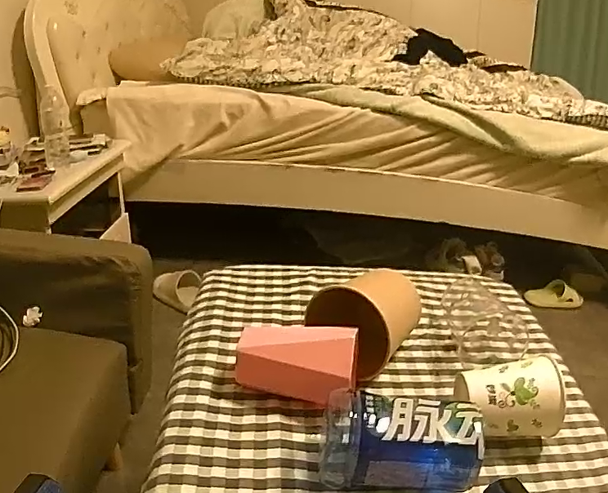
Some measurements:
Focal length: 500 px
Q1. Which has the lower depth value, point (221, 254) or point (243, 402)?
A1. Should be point (243, 402).

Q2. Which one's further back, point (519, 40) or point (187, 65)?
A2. Point (519, 40), I'd say.

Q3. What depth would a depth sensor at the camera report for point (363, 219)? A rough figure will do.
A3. Roughly 184 centimeters.

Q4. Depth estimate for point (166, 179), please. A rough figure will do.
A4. About 152 centimeters from the camera.

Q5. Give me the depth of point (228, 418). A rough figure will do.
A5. It's about 39 centimeters away.

